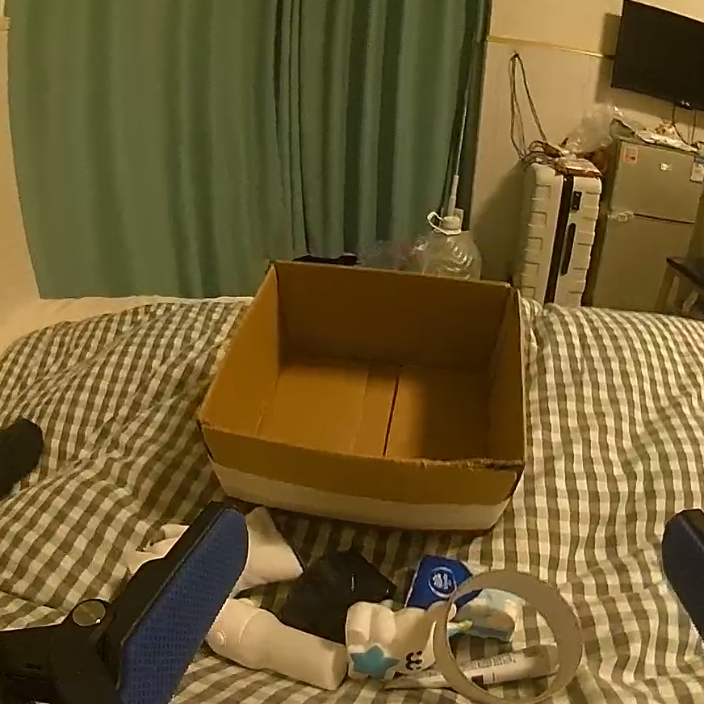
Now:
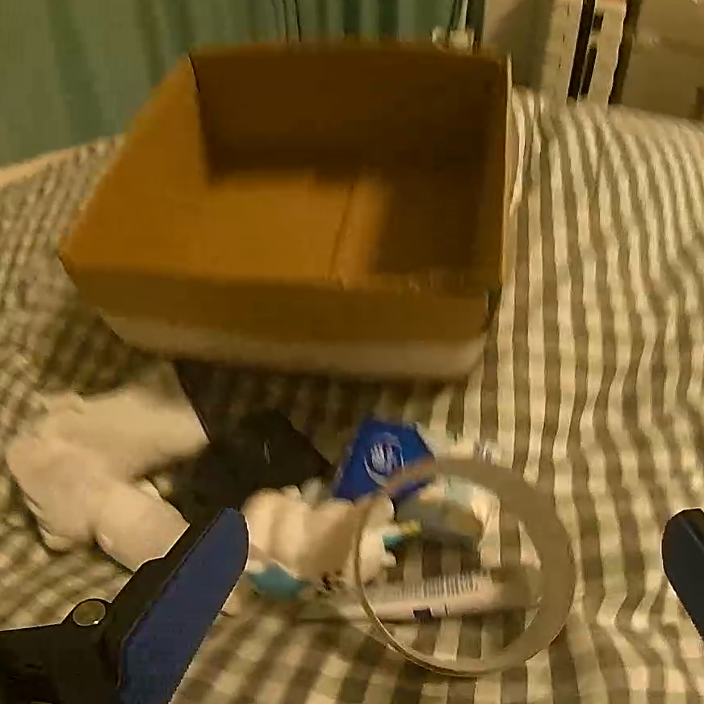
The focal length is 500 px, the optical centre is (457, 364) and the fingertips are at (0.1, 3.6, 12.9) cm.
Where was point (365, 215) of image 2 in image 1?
[408, 402]
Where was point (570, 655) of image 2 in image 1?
[582, 694]
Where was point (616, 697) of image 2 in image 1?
out of view
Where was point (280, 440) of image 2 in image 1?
[359, 570]
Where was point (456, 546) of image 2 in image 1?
[494, 639]
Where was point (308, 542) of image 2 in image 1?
[398, 633]
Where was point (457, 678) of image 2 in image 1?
out of view
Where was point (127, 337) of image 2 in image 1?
[229, 487]
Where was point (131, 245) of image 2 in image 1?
[234, 416]
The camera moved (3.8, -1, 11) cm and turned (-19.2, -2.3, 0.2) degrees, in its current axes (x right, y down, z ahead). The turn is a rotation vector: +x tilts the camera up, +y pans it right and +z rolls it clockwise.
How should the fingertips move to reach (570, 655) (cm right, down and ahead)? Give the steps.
In image 1: (582, 694)
Lens distortion: too large to triangulate
Estimated depth ≈ 15.9 cm
Right of the camera ≈ 4.2 cm
Down from the camera ≈ 10.7 cm
Offset = (right, down, depth) - fingertips = (4.2, 10.7, 15.9) - (0.1, 3.6, 12.9) = (4.1, 7.1, 3.0) cm
Between the fingers? no
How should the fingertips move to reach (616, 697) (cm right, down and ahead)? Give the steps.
In image 1: out of view, so can't triangulate
Estimated depth ≈ 13.8 cm
Right of the camera ≈ 5.5 cm
Down from the camera ≈ 11.5 cm
Offset = (right, down, depth) - fingertips = (5.5, 11.5, 13.8) - (0.1, 3.6, 12.9) = (5.4, 7.9, 0.9) cm
Between the fingers? no
